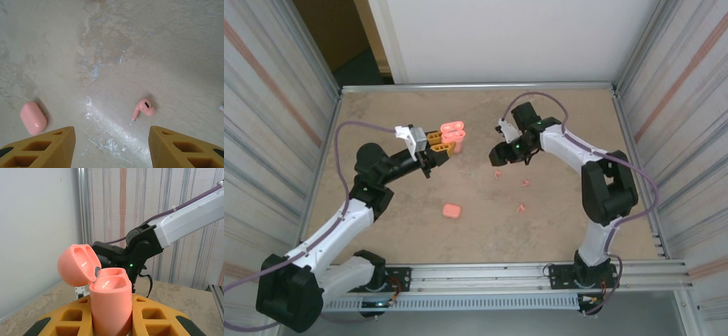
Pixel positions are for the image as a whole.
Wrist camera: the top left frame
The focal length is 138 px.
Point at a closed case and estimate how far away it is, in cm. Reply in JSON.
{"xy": [33, 118], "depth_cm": 24.6}
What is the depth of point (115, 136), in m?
0.192
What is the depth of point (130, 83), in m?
0.178
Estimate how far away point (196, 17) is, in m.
0.141
